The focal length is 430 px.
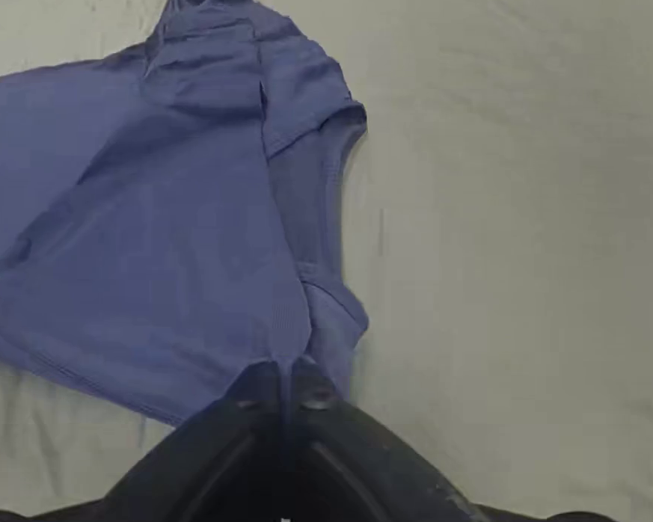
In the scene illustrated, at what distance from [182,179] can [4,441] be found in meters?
0.229

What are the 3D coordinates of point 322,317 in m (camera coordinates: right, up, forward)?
(-0.002, -0.034, 0.257)

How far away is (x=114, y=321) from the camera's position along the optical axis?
251mm

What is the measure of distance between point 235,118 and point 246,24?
5.98 inches

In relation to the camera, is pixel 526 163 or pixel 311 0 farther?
pixel 311 0

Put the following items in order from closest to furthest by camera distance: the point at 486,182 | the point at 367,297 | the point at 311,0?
the point at 367,297, the point at 486,182, the point at 311,0

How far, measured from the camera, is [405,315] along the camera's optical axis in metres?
0.267

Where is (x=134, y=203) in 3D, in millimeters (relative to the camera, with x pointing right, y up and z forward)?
(-134, 37, 274)

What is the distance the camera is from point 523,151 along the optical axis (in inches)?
12.90

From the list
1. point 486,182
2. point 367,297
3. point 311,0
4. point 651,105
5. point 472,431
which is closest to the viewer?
point 472,431

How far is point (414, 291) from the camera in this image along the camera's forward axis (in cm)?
27.5

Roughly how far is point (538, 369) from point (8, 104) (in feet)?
1.809

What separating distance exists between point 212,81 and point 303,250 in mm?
188

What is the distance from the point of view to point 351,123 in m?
0.339

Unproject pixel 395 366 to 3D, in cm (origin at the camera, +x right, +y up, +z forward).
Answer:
(4.1, -6.4, 25.2)

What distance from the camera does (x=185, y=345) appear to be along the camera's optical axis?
0.231 meters

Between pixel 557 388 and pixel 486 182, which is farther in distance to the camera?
pixel 486 182

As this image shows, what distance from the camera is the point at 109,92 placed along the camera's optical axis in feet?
1.178

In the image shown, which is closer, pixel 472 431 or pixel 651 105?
pixel 472 431

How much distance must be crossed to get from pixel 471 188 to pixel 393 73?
147 millimetres

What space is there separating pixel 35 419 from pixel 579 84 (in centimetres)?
55.7

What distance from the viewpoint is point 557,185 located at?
31.2 cm

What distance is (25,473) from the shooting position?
208mm
